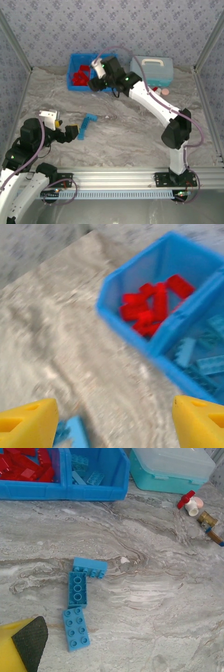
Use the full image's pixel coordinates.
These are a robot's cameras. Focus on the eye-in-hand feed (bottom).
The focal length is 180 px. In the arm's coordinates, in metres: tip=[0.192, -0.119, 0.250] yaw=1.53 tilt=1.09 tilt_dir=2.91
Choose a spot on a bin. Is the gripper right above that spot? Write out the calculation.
Bin: pixel (50, 492)
Spot straight below the gripper: (80, 668)
Error right in the image ≈ -0.123 m
Error up in the image ≈ 0.323 m
Image right, in the arm's axes = (cos(yaw), sin(yaw)) = (cos(1.53), sin(1.53)) = (0.041, 0.999)
Image up, in the arm's axes = (-sin(yaw), cos(yaw)) = (-0.999, 0.041)
Move = error right × image right + error up × image up = -0.123 × (0.041, 0.999) + 0.323 × (-0.999, 0.041) = (-0.328, -0.110) m
New position = tip + move = (0.192, -0.119) + (-0.328, -0.110) = (-0.136, -0.229) m
Distance to move = √((-0.328)² + (-0.110)²) = 0.346 m
Lined up (within 0.02 m)? 0.346 ≥ 0.02, so no
